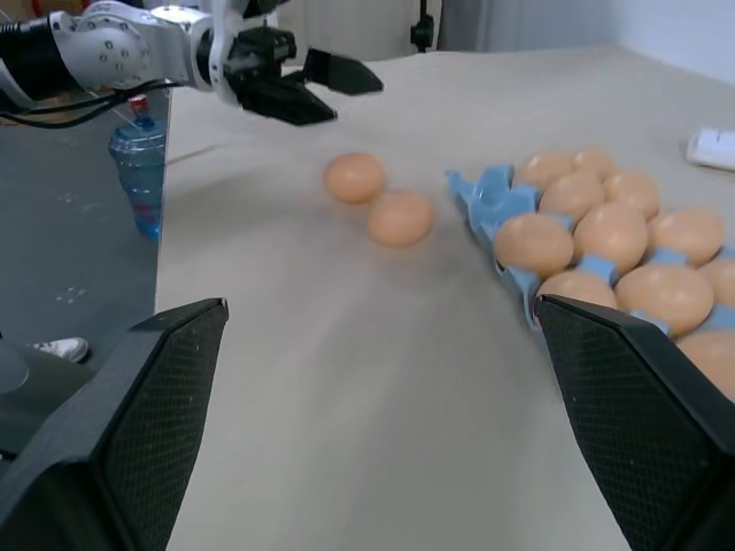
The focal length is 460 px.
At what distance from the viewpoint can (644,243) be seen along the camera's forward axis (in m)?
0.275

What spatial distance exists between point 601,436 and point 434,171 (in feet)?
1.252

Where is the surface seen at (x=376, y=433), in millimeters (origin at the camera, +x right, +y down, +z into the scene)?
(8, 77, 219)

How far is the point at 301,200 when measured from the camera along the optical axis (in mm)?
390

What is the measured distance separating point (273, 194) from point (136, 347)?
0.341 m

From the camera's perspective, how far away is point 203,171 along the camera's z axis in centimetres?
43.1

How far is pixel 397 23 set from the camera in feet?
3.644

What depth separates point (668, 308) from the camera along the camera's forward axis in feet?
0.784

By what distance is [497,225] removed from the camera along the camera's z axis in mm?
331

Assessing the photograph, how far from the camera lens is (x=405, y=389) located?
0.784 ft

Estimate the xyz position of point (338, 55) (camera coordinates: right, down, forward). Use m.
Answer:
(-0.018, -0.189, 0.393)

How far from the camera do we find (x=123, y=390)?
0.201 feet

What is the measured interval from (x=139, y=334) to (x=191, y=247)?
28.0cm

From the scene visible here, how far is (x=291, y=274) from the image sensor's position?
1.024 ft

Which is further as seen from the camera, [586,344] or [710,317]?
[710,317]

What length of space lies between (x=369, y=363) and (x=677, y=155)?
1.467 ft

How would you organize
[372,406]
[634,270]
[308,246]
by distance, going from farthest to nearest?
[308,246] → [634,270] → [372,406]

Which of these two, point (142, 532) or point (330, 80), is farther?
point (330, 80)

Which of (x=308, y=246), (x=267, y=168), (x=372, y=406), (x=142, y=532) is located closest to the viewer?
(x=142, y=532)

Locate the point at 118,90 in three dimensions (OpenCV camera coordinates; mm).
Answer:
(-197, -151, 373)

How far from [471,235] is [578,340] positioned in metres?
0.275

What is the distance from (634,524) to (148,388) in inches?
2.96

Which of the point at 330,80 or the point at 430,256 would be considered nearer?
the point at 430,256
